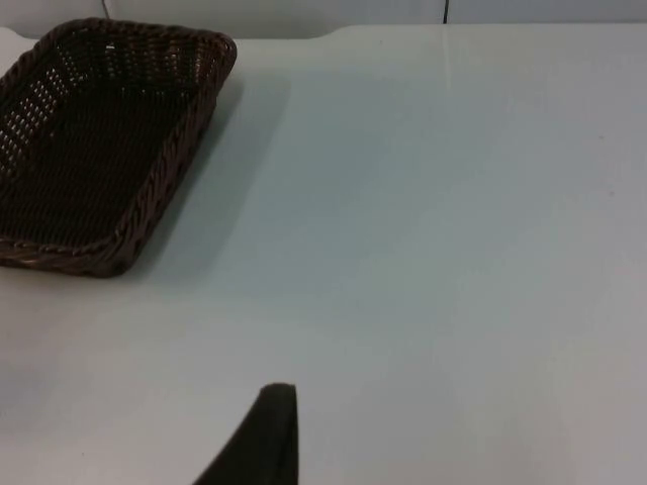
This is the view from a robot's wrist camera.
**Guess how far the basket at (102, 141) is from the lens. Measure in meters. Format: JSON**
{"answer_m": 0.585}

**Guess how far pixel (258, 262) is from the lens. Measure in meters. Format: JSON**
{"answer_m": 0.499}

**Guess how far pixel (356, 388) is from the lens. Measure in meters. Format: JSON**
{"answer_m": 0.423}

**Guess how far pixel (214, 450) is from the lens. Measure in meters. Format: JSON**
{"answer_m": 0.400}

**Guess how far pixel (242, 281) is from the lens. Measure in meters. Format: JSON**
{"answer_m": 0.487}

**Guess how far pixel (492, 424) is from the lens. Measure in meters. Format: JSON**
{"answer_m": 0.403}

